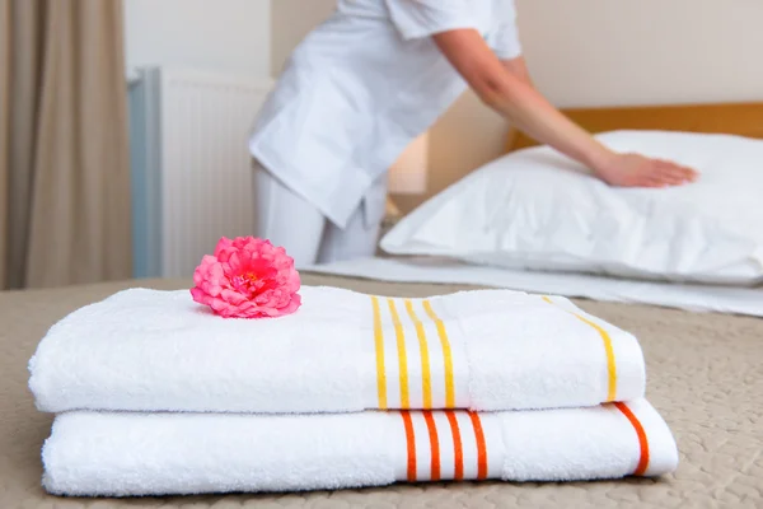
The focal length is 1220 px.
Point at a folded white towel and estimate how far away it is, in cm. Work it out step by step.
Position in the image: (349, 451)
Endpoints: (43, 456), (674, 446)
Apparent span = √((674 − 43)² + (456 − 446)²) = 631 px
True span ≈ 34.7 cm
Distance = focal length × true span / apparent span = 1220 × 34.7 / 631 = 67.1 cm
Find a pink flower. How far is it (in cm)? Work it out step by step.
Position in the image: (247, 280)
Endpoints: (193, 275), (299, 284)
Apparent span = √((299 − 193)² + (284 − 275)²) = 106 px
True span ≈ 6.4 cm
Distance = focal length × true span / apparent span = 1220 × 6.4 / 106 = 73.7 cm
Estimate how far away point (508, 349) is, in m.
0.682
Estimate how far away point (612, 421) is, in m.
0.684
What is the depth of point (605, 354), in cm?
68.0
